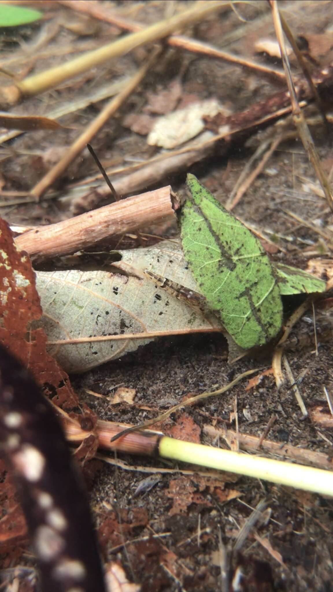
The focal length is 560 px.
### I'd like to know the width of the thin dark stem at pixel (103, 172). (in mm) No need to be exact.
1 millimeter

### How long is the green leaf at pixel (230, 268), as best you can tell?
a) 14 millimeters b) 25 millimeters c) 43 millimeters
c

### If you measured the thin dark stem at pixel (103, 172) with a tape, what would you get along its longest side, in mm? No need to be exact.
19 millimeters

### I want to know how far the pale dried leaf fragment at pixel (107, 314) is from the camera.
a) 232 millimeters b) 132 millimeters
b

### How far does the thin dark stem at pixel (103, 172) lie from the point of view of this shot?
a) 161 millimeters b) 285 millimeters c) 91 millimeters
a

### What's the wood fragment at pixel (97, 225)'s width, in mm? No need to be exact.
7 millimeters

### Give me the depth of the green leaf at pixel (230, 268).
a) 753 millimeters b) 420 millimeters c) 234 millimeters d) 130 millimeters
d

